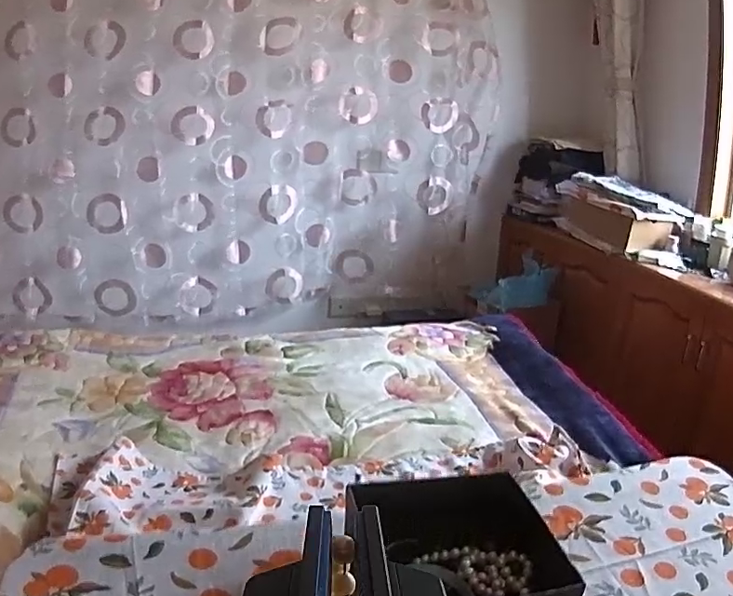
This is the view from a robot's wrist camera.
(1) Now determine: the spot at <87, 143> or the spot at <233, 493>, which is farther from the camera?
Solution: The spot at <87, 143>
(2) Camera-to-spot at <246, 205> range?
Solution: Around 2.10 m
(3) Can you tell how far the spot at <317, 355> is from the camera?
Solution: Around 1.39 m
(4) I need the actual distance from the spot at <161, 362> to the spot at <269, 96>, not the on-screen one.
Solution: Around 1.15 m
(5) Is it the spot at <269, 96> or the spot at <161, 362> that's closer to the camera?
Solution: The spot at <161, 362>
